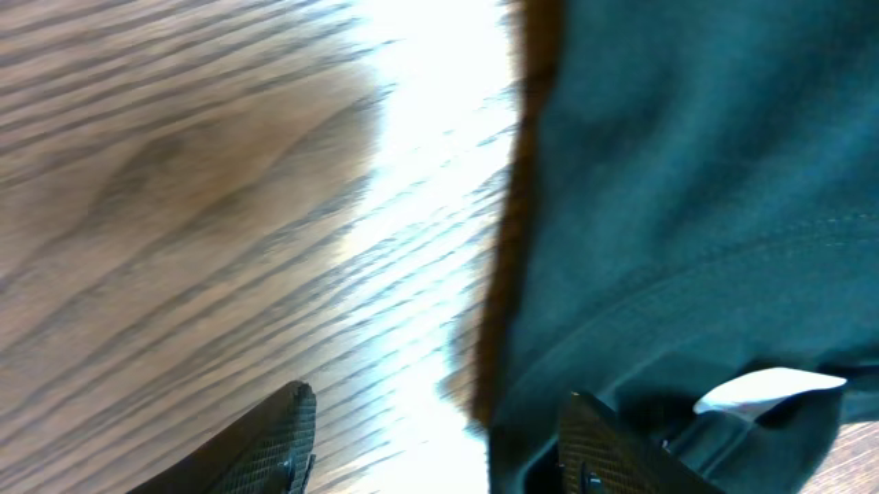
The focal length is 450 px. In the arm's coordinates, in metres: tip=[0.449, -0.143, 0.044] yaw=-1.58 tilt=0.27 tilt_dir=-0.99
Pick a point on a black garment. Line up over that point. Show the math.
Black garment: at (703, 276)
Going straight down, the gripper lands at: (403, 308)
Error right in the picture ≈ 0.099 m
Error up in the picture ≈ 0.008 m
Picture right, in the arm's axes = (cos(yaw), sin(yaw)) = (cos(-1.58), sin(-1.58)) = (-0.009, -1.000)
Picture up, in the arm's axes = (-sin(yaw), cos(yaw)) = (1.000, -0.009)
Move = error right × picture right + error up × picture up = 0.099 × (-0.009, -1.000) + 0.008 × (1.000, -0.009) = (0.007, -0.099) m
New position = tip + move = (0.449, -0.143) + (0.007, -0.099) = (0.456, -0.242) m
Length of the move = √(0.007² + (-0.099)²) = 0.099 m
Lined up already (within 0.02 m)? 0.099 ≥ 0.02, so no
